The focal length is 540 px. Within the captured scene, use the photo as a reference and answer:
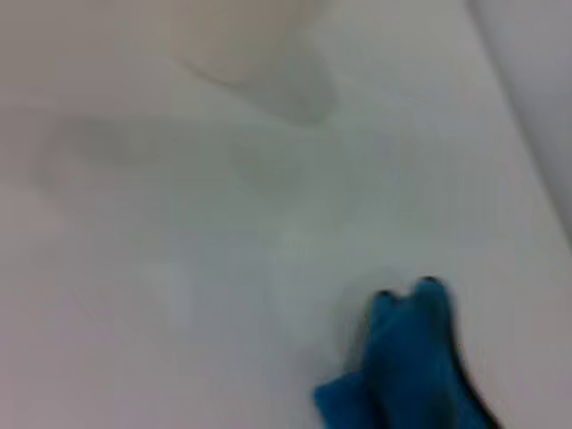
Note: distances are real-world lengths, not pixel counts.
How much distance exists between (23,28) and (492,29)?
0.293 metres

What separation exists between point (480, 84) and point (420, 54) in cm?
5.2

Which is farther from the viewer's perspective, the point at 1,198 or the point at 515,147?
the point at 515,147

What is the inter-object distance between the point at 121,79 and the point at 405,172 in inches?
5.95

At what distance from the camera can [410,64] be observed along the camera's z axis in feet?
1.115

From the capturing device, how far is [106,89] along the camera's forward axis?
0.224m

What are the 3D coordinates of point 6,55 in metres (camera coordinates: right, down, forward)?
(-0.108, -0.061, 0.207)

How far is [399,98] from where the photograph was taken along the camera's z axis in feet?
1.049

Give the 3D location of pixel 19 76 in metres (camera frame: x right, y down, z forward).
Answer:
(-0.104, -0.053, 0.208)

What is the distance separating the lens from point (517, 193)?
0.340 m

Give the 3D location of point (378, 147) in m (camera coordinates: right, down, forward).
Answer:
(0.047, -0.037, 0.293)

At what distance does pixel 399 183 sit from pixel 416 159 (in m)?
0.026

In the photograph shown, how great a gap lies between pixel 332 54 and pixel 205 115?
0.097 meters

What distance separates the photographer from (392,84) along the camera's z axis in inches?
12.71

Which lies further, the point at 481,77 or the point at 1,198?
the point at 481,77

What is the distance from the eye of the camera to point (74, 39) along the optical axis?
0.223 m

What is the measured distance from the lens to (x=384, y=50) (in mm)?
332

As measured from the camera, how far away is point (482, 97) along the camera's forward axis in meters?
0.365

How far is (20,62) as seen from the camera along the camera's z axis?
21.0 cm

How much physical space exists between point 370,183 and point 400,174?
0.079 ft
